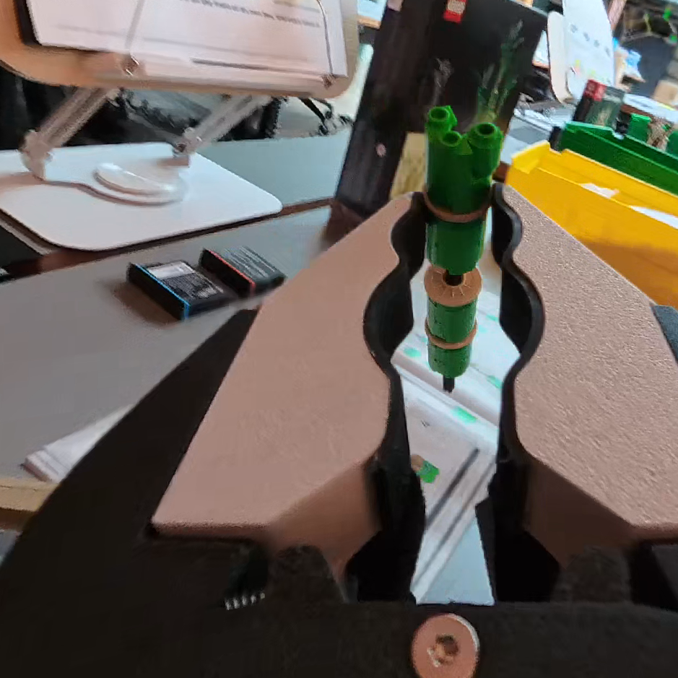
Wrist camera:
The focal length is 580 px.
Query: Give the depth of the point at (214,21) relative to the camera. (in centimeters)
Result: 42.0
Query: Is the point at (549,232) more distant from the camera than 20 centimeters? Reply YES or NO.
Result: NO
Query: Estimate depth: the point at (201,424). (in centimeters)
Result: 8.4
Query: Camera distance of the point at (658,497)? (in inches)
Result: 2.5
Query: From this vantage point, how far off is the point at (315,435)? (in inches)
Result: 3.1
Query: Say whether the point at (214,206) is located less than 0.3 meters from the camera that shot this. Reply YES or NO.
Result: NO
